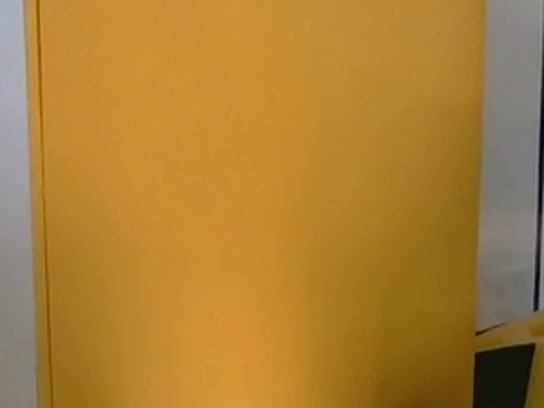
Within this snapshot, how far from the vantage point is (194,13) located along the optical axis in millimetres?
100

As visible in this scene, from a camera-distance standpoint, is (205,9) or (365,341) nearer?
(205,9)

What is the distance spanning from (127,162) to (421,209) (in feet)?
0.235

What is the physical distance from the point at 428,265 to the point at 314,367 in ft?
0.129

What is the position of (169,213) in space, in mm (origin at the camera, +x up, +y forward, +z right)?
(-1, 96, -14)

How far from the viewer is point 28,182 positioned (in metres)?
0.079

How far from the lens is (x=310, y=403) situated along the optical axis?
11.9cm

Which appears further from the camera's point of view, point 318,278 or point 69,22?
point 318,278

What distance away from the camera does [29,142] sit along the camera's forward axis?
80mm

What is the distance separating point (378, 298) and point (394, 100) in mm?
36

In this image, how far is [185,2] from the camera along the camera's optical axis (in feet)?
0.323

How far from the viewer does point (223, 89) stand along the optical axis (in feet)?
0.341

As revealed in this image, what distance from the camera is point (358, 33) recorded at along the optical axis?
12.8cm

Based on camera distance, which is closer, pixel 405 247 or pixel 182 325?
pixel 182 325

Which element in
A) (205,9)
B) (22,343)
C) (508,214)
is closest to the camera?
(22,343)

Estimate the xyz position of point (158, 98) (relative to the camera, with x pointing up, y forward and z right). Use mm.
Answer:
(14, 95, -15)

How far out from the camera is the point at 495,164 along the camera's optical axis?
0.180 m

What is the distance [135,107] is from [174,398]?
0.039 meters

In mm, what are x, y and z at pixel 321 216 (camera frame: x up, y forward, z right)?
(-2, 121, 8)

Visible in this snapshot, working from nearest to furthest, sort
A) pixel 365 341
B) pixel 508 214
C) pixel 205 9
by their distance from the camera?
pixel 205 9, pixel 365 341, pixel 508 214

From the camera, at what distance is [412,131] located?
0.462 feet

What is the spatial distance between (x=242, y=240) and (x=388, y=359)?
47mm

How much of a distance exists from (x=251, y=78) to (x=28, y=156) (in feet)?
0.131
